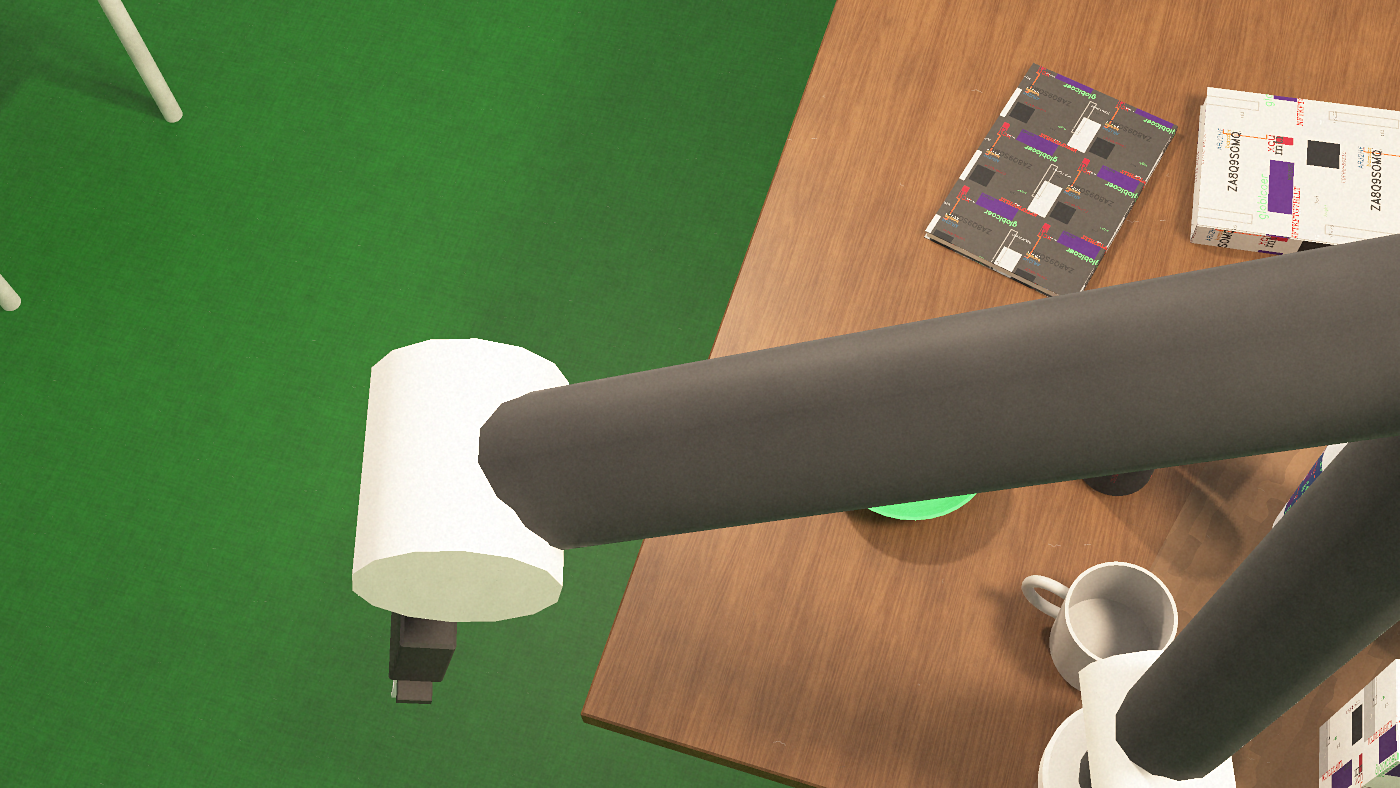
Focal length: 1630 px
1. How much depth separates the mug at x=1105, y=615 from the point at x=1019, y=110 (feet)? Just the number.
0.7
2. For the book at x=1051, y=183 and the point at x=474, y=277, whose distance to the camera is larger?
point at x=474, y=277
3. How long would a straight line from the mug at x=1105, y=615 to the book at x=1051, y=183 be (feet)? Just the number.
1.4
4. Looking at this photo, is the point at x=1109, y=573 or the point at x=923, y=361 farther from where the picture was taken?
point at x=1109, y=573
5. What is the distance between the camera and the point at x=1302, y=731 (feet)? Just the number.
4.4
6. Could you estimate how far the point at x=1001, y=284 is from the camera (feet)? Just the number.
5.0
